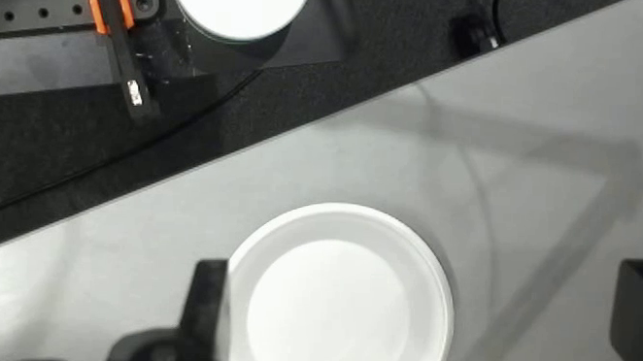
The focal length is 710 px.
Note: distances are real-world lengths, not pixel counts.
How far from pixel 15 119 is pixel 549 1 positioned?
109.0 cm

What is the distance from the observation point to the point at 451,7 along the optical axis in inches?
57.70

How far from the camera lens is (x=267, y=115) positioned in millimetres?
1418

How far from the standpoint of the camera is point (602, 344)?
0.713 m

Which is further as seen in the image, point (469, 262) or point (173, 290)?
point (469, 262)

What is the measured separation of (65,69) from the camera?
0.556 m

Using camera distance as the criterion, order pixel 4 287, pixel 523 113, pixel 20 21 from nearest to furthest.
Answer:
pixel 20 21
pixel 4 287
pixel 523 113

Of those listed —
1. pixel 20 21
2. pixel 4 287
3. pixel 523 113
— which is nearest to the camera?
pixel 20 21

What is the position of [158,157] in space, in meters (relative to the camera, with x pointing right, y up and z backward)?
(-0.320, 0.045, -1.383)

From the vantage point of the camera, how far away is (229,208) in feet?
2.097

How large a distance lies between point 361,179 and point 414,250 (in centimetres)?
8.0

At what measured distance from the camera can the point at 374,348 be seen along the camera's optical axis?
66.9 centimetres

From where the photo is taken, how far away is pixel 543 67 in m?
0.678

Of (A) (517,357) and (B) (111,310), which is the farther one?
(A) (517,357)

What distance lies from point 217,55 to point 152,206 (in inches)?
5.92

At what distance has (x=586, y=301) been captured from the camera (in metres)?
0.706

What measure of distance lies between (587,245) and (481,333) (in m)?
0.133

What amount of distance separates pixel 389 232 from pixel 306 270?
3.30 inches

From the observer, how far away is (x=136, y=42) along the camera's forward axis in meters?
0.562

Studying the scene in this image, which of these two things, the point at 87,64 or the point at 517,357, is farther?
the point at 517,357

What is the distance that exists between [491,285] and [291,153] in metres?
0.231

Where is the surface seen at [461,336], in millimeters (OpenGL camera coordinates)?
(133, -149, -687)

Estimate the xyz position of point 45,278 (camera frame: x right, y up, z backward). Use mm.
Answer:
(-245, -87, -618)
